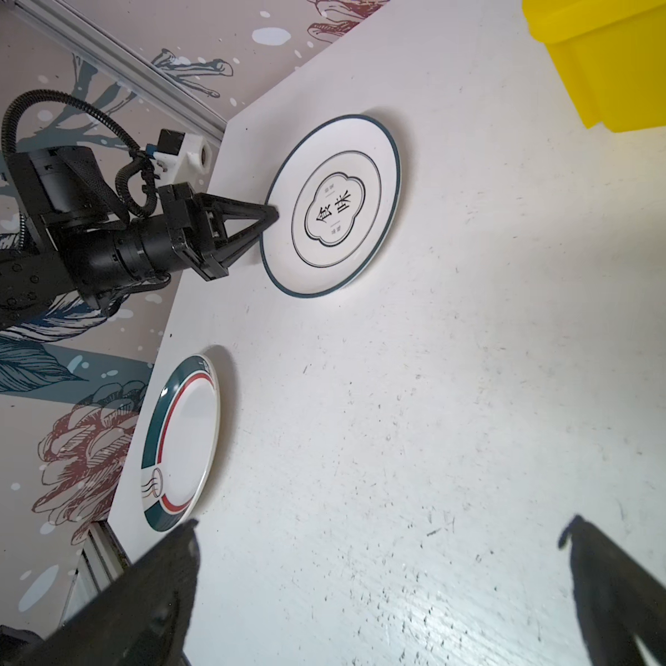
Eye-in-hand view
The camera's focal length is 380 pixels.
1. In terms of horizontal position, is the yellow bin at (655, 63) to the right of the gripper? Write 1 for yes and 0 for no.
1
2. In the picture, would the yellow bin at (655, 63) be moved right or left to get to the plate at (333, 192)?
Left
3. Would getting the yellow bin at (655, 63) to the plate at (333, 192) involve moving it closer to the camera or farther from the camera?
Farther
